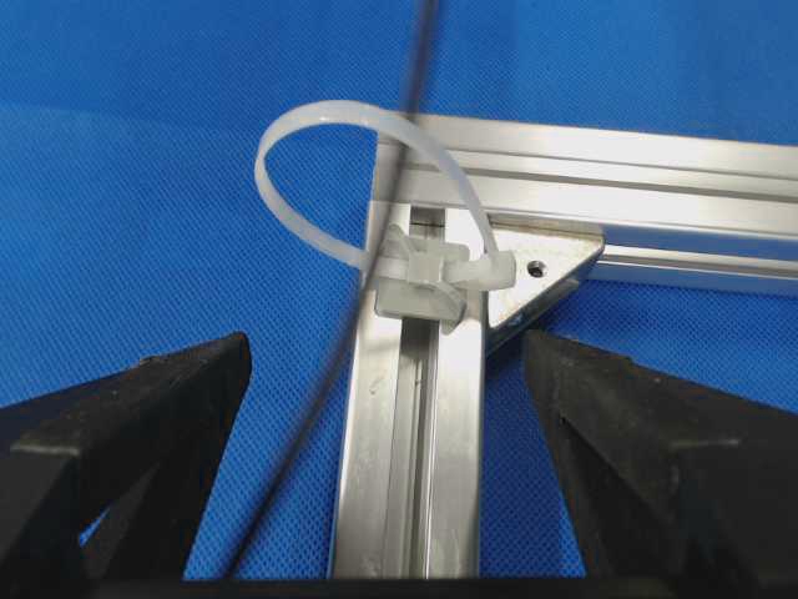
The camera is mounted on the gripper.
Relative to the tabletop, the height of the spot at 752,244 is 2.6 cm.
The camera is 18.9 cm above the tabletop.
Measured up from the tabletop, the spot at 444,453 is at 2.9 cm.
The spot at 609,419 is 10.2 cm above the tabletop.
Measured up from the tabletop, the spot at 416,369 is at 2.5 cm.
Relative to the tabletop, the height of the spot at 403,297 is 3.3 cm.
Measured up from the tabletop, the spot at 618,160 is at 3.0 cm.
